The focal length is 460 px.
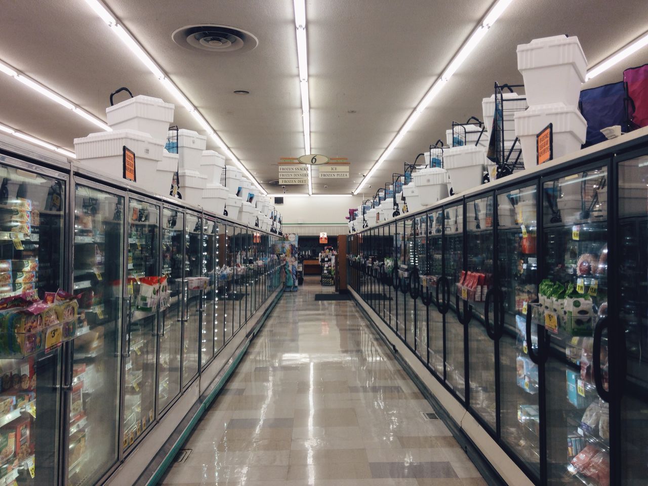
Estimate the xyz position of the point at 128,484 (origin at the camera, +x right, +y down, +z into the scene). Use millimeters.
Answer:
(-1058, 1305, 2508)

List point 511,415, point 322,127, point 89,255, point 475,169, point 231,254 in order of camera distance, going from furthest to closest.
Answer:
point 322,127
point 231,254
point 475,169
point 511,415
point 89,255

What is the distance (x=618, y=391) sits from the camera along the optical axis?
1731 millimetres

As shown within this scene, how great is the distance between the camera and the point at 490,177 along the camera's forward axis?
12.6 ft

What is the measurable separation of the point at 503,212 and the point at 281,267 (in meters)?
14.0

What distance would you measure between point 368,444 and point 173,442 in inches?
56.6

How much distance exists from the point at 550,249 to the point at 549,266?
0.41 feet

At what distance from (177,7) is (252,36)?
1126 mm

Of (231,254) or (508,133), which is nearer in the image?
(508,133)

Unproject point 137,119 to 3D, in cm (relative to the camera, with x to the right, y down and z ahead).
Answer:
(-133, -89, 332)

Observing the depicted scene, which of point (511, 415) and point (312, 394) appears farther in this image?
point (312, 394)

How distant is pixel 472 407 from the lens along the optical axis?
3.50 metres

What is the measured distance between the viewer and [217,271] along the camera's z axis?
5.46m

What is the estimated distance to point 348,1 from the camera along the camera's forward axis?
222 inches

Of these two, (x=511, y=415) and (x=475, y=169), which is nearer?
(x=511, y=415)

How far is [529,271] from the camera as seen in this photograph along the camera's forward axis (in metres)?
2.68

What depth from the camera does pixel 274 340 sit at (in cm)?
763

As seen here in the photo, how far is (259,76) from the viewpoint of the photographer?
799 centimetres

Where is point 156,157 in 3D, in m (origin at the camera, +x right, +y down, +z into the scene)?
(-1.18, -0.60, 3.26)

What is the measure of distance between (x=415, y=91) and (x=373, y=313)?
14.1ft

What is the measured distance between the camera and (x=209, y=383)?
454 centimetres

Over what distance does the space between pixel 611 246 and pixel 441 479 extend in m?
1.99

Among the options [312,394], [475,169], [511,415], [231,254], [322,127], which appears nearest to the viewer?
[511,415]
